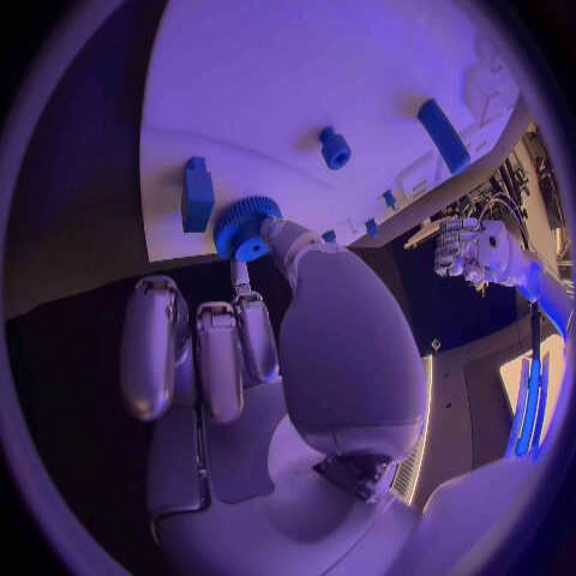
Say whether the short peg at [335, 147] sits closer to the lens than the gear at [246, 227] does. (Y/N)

Y

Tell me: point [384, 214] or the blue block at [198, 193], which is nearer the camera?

The blue block at [198, 193]

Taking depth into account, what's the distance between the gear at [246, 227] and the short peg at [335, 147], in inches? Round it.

Approximately 3 inches

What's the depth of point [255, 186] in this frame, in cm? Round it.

Approximately 10 centimeters

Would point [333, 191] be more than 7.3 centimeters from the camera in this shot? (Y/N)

Y

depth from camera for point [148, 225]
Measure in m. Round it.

Approximately 0.08 meters

